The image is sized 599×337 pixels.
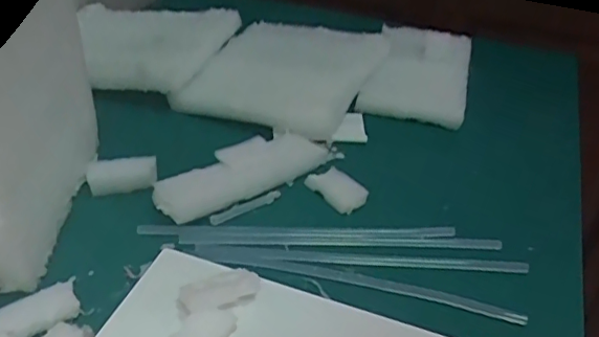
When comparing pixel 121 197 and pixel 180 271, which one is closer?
pixel 180 271

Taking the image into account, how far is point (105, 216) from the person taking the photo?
512 millimetres

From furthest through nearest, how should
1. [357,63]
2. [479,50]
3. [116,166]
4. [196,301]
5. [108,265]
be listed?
[479,50], [357,63], [116,166], [108,265], [196,301]

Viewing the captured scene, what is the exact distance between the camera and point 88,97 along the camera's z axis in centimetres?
55.7

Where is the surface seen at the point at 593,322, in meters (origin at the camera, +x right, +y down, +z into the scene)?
(0.529, 0.278, 1.069)

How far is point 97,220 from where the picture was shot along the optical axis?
0.508 meters

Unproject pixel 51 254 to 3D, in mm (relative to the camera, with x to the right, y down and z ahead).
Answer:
(-196, 69, 471)

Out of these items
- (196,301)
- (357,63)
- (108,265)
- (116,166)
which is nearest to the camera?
(196,301)

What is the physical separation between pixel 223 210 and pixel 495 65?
387 mm

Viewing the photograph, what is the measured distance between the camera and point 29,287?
443 millimetres

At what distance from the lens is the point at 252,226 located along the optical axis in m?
0.509

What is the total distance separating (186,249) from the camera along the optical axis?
48.5 centimetres

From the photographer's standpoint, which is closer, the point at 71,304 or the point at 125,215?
the point at 71,304

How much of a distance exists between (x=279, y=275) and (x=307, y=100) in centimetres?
22.6

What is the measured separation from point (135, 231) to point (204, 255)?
6.4 cm

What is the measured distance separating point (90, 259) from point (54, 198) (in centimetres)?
6.1

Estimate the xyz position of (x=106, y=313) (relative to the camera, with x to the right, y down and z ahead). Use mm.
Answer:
(-142, 107, 437)

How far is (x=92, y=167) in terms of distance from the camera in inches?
20.64

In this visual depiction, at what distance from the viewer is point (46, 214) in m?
0.470

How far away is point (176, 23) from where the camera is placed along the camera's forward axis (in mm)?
761

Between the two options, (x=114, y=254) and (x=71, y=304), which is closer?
(x=71, y=304)

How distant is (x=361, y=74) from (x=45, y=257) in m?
0.386

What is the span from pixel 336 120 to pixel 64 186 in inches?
11.00
